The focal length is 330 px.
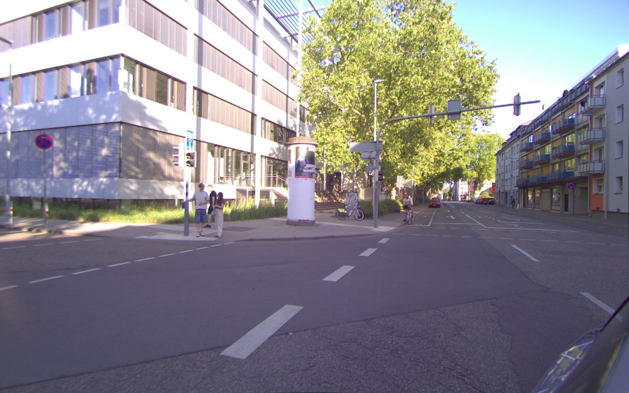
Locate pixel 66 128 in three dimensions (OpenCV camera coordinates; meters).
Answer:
(-15.23, -3.84, 20.29)

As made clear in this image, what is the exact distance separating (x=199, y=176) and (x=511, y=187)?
65528mm

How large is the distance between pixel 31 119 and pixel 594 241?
101 feet

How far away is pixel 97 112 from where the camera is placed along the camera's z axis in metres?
19.0

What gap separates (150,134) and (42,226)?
29.4ft

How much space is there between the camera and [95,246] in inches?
351

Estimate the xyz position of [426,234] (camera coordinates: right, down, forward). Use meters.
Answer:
(4.78, 1.65, 13.39)

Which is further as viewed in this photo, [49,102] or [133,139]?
[49,102]

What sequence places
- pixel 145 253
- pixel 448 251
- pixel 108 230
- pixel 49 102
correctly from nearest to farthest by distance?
pixel 145 253, pixel 448 251, pixel 108 230, pixel 49 102

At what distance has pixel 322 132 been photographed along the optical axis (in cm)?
2245

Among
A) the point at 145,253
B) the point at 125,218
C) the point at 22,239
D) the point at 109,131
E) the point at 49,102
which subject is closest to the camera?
the point at 145,253

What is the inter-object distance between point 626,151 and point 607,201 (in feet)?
14.5

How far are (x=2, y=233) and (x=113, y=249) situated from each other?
6.41 meters

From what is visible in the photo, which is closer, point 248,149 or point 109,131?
point 109,131

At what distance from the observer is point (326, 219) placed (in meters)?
18.6

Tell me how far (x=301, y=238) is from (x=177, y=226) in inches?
214

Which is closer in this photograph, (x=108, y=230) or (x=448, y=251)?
(x=448, y=251)

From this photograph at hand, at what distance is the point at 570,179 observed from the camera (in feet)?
120

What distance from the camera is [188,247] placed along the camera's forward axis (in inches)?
358

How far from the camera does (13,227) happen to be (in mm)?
12864

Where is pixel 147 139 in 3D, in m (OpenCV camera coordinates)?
(-10.13, -3.20, 20.29)

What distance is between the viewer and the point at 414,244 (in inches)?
408

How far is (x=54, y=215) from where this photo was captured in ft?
51.6
